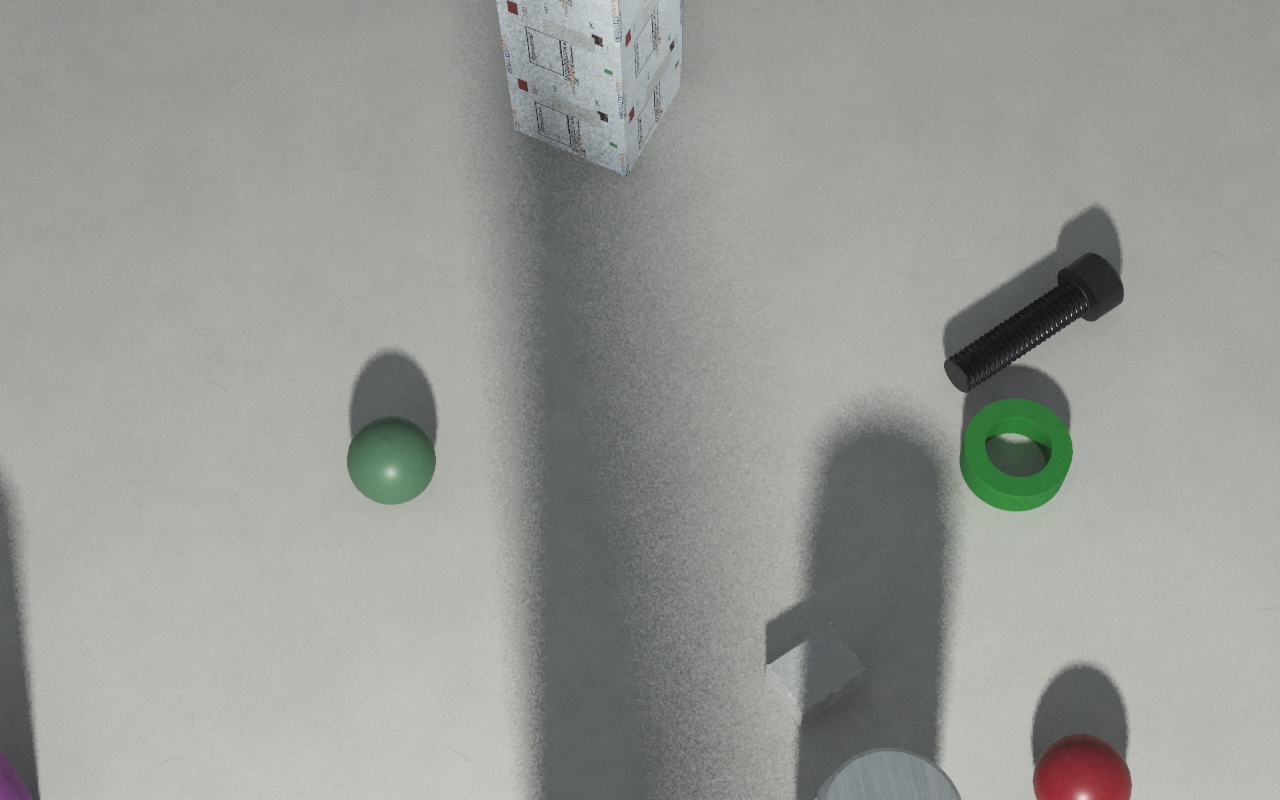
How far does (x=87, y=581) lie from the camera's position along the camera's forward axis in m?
0.92

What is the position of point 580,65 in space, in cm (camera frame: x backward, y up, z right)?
(-94.2, 16.5, -2.9)

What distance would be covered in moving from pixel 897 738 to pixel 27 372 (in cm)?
47.2

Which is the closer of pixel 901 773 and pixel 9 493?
pixel 901 773

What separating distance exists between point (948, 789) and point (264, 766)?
0.33 metres

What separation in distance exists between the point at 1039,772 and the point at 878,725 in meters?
0.08

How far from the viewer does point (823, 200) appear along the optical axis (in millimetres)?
1005

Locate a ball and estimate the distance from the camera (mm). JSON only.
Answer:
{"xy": [1081, 771], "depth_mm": 827}

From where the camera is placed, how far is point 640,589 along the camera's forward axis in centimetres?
91.3

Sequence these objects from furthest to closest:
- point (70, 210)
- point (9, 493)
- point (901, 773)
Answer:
point (70, 210) > point (9, 493) > point (901, 773)

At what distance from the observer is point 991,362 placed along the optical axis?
0.94 meters

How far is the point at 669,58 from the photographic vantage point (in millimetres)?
997

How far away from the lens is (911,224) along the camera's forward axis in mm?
998

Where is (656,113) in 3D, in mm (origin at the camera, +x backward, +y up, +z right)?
(-1016, 153, 9)

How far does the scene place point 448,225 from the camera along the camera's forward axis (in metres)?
1.00

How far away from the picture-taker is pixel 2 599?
36.17 inches

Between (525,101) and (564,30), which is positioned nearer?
(564,30)

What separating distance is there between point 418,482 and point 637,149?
22.5 centimetres
